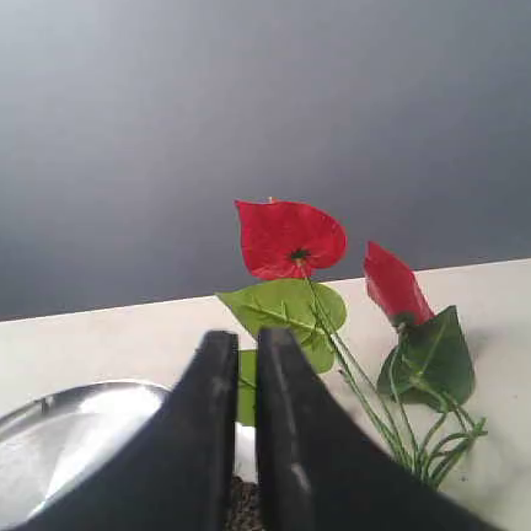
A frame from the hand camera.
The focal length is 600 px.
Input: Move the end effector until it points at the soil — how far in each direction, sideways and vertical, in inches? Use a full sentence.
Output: The horizontal and vertical correction to target the soil is 0.1 in right and 7.6 in down.
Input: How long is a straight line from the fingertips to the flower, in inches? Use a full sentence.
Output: The flower is located 16.6 in from the end effector's fingertips.
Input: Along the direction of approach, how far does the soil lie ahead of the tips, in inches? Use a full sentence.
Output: Projected onto the approach axis, the distance from the fingertips to the soil comes to 6.0 in.
